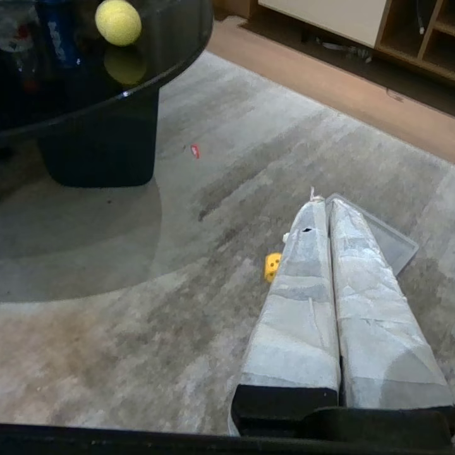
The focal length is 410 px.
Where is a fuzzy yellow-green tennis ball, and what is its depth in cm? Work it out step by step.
Location: (117, 23)
Edge pixels: (96, 23), (141, 23)
Apparent size = 141 − 96 = 45 px
Actual size ≈ 6.4 cm
Distance = focal length × actual size / apparent size = 410 × 6.4 / 45 = 58.3 cm
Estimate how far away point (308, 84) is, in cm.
154.7
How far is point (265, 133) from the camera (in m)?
1.284
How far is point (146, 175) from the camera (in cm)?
102.8
